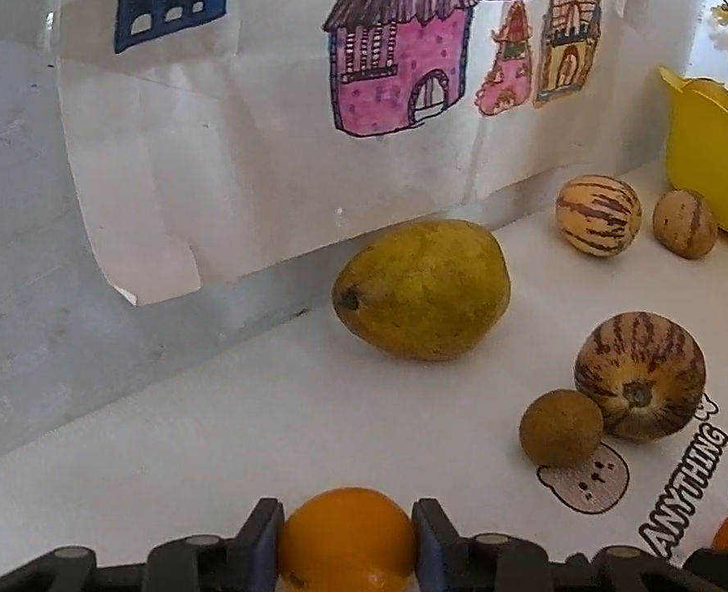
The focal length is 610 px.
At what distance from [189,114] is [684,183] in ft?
1.31

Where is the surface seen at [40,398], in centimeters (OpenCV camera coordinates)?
(-10.6, 3.1, 17.6)

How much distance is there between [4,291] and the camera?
15.4 centimetres

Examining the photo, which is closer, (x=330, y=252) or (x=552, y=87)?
(x=330, y=252)

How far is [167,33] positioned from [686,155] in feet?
1.32

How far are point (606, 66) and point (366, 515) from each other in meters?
0.36

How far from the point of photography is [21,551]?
140mm

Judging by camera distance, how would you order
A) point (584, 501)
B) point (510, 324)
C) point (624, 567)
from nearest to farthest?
point (624, 567) < point (584, 501) < point (510, 324)

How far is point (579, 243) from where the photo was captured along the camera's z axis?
0.34 meters

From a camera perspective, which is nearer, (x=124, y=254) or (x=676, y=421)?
(x=124, y=254)

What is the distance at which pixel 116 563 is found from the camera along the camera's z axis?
0.477 ft

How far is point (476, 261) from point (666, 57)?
1.217 feet

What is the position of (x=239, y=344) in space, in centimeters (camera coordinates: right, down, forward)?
(-4.8, 1.8, 23.1)

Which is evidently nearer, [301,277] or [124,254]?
[124,254]

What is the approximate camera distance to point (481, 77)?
0.26m

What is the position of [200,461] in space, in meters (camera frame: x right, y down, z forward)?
(-0.052, 0.051, 0.181)

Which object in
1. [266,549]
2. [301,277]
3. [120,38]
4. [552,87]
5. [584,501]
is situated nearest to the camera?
[266,549]

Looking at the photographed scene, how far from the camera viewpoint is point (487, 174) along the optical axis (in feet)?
0.98

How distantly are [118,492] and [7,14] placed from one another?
140 millimetres

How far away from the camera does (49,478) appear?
0.16 m

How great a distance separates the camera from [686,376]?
196 millimetres

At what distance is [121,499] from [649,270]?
318 mm

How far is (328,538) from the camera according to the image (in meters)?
0.12
